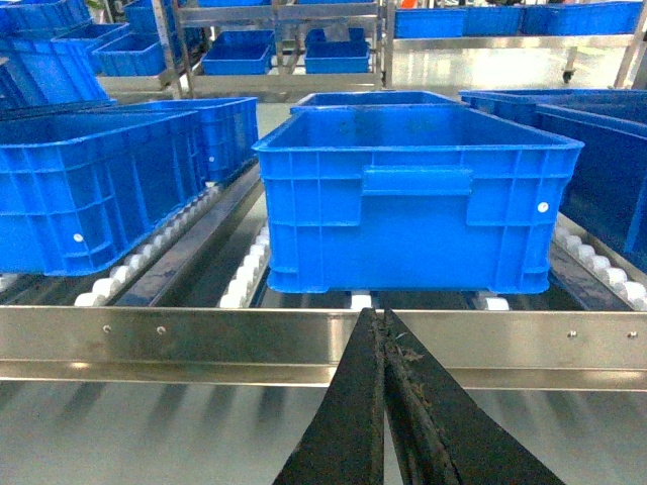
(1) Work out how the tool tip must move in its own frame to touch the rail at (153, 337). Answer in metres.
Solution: 0.196 to the left / 0.216 down / 0.234 forward
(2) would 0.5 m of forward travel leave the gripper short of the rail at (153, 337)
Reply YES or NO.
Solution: NO
